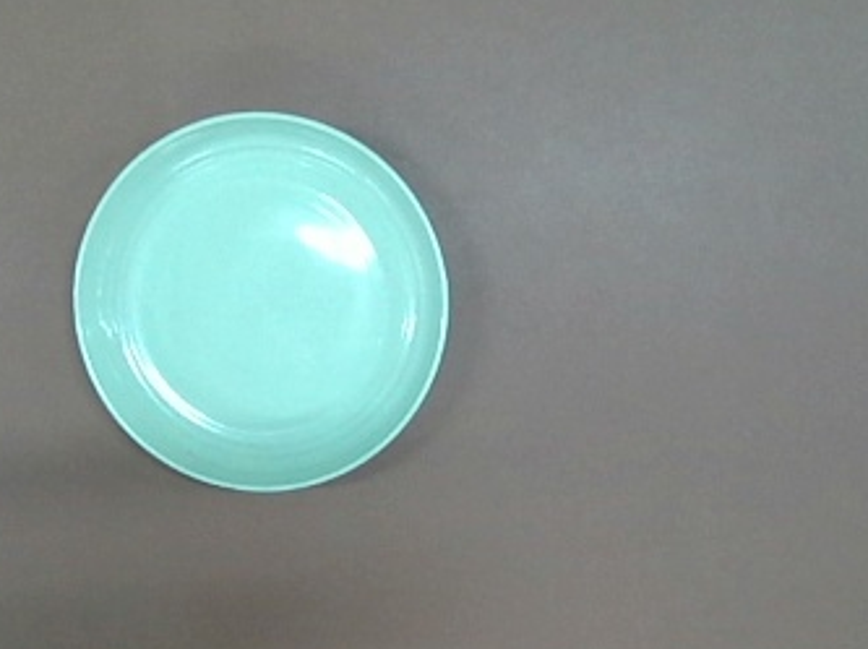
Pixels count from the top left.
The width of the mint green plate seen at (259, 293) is 0.20 metres.
